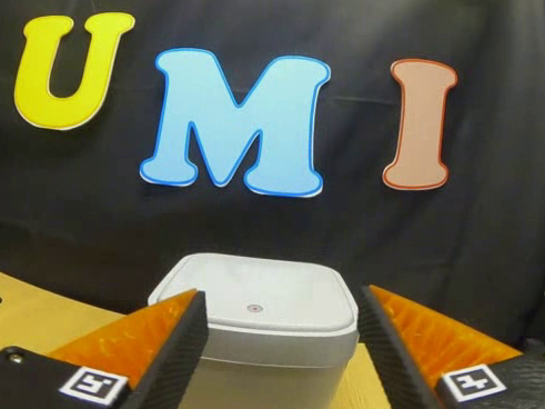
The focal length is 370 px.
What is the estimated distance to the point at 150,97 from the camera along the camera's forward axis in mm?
638

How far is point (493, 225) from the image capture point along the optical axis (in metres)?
0.66

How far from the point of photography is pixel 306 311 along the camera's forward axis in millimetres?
317

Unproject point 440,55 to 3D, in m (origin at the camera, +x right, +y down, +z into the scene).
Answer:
(0.359, -0.344, 0.625)

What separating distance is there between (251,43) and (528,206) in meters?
0.70

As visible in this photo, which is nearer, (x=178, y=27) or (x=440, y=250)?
(x=178, y=27)

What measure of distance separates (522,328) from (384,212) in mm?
499

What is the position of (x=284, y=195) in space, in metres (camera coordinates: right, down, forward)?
(0.023, -0.019, 0.661)

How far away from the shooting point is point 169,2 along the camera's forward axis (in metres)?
0.61

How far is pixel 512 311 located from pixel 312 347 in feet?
2.17

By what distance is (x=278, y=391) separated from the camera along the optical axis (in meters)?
0.28

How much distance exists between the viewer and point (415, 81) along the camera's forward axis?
63.4cm

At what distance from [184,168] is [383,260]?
44.6 cm

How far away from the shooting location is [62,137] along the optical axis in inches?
25.53

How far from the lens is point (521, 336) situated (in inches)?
25.36

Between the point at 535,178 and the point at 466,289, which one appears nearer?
the point at 535,178

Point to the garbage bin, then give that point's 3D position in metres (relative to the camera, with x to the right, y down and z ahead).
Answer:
[253, 365], at (-0.017, 0.158, 0.276)
